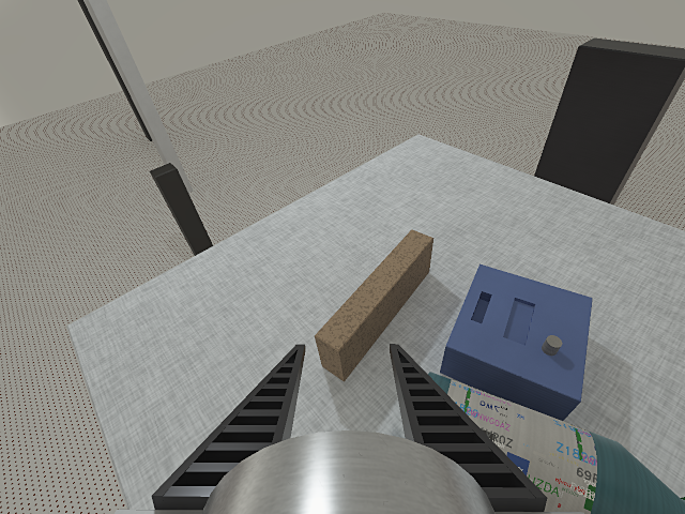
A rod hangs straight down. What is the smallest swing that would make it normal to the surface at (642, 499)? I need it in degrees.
30
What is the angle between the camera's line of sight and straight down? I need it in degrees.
46
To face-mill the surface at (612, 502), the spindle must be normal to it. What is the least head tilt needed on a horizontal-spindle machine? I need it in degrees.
63
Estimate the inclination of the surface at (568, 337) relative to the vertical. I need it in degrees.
90
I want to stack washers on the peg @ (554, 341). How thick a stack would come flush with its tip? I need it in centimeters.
1
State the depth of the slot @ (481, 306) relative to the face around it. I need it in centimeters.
1
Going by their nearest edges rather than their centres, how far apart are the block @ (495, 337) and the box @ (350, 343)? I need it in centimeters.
5
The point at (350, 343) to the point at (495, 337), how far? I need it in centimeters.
11
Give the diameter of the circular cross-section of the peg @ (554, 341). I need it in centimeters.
1
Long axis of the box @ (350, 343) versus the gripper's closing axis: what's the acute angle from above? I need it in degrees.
53
